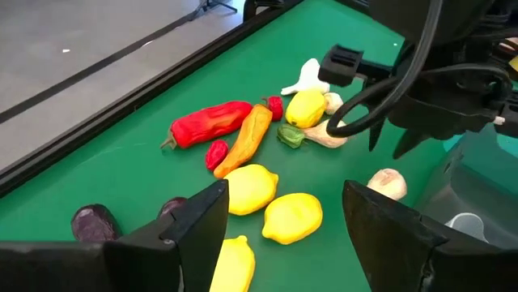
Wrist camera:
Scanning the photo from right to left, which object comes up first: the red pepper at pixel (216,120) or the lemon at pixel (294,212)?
the lemon
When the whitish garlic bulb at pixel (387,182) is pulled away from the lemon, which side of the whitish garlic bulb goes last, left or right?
left
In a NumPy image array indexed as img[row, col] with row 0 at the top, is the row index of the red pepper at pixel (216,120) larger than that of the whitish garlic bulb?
no
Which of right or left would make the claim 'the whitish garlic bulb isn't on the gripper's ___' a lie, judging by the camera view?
right
